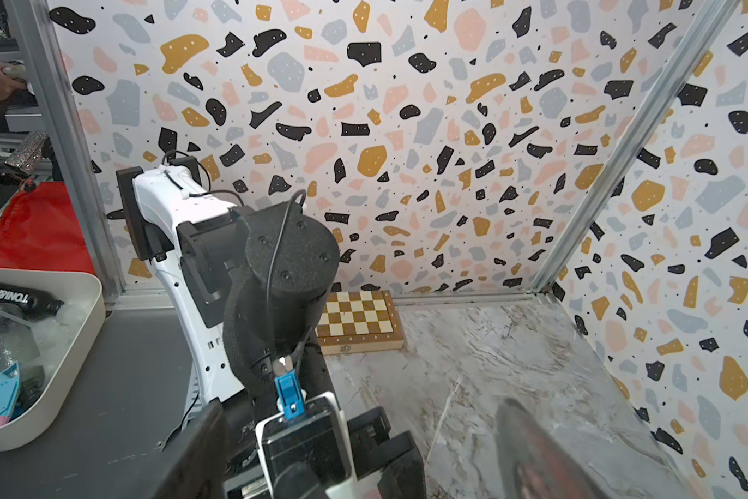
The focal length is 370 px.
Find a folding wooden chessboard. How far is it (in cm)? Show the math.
Position in the image: (360, 325)
Opposite edges: (356, 291), (361, 351)
Span in pixels = √((361 - 356)² + (351 - 291)²) = 60 px
Real span ≈ 12.0 cm
Depth = focal length · real span / span in pixels = 370 · 12.0 / 60 = 74.0 cm
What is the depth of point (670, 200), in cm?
70.3
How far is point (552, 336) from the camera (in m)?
0.85
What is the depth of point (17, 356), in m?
0.53
